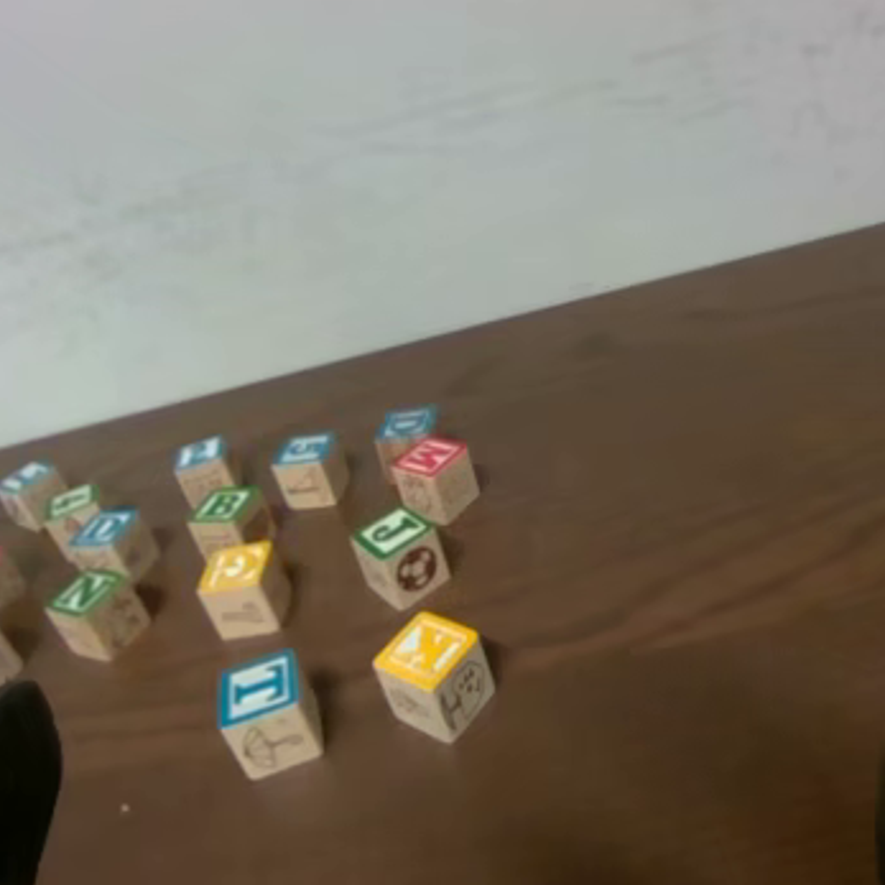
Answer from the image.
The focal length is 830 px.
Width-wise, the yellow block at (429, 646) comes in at 2.7cm.
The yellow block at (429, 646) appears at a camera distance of 30.1cm.
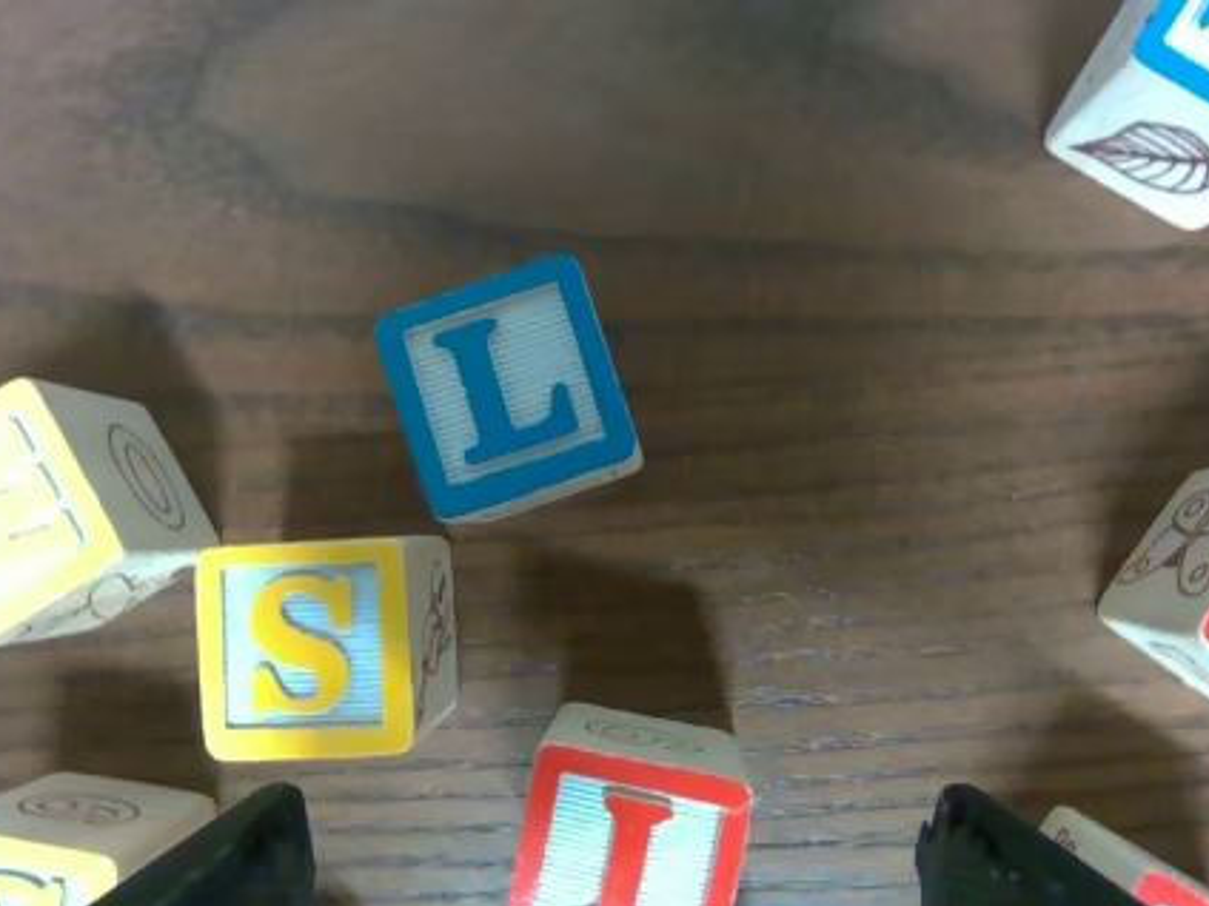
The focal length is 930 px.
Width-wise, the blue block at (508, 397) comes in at 3.0cm.
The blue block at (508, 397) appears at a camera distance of 12.7cm.
